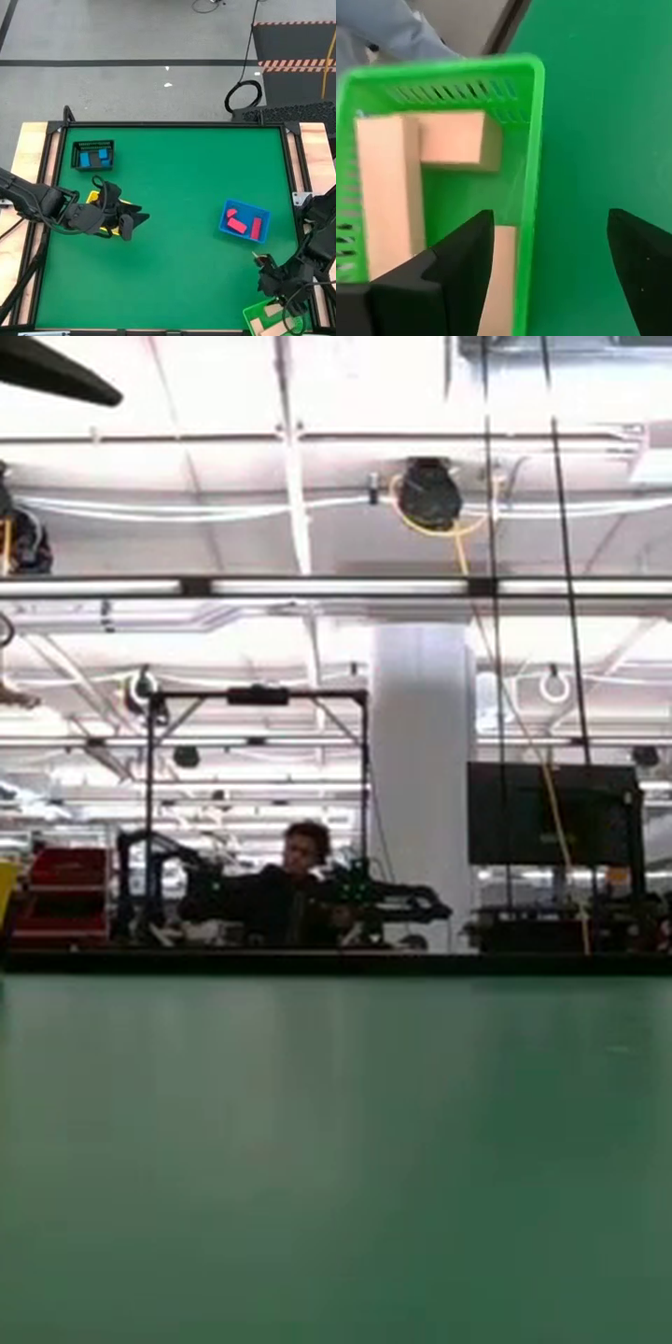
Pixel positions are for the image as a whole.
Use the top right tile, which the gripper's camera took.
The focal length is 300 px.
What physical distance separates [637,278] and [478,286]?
1.73 inches

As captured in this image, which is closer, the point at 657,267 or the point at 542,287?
the point at 657,267

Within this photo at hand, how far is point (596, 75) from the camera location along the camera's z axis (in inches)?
7.54

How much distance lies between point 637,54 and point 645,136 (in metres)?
0.055

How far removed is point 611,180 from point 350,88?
175mm

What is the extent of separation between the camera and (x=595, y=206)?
17.4 centimetres

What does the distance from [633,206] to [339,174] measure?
17.4cm

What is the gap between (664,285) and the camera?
0.068 m

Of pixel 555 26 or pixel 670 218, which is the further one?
pixel 555 26

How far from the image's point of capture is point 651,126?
6.79 inches

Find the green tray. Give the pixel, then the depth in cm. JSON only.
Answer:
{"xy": [533, 140], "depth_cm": 14.0}

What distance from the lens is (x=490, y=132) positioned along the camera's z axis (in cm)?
19.1

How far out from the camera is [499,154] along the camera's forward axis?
0.199 meters

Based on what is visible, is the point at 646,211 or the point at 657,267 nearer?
the point at 657,267

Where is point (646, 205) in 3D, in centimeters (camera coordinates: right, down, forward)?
(8.0, 2.1, 16.4)

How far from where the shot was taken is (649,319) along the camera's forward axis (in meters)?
0.075

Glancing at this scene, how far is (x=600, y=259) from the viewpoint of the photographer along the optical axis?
0.166 meters

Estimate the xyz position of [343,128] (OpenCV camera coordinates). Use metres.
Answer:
(-0.099, -0.025, 0.191)
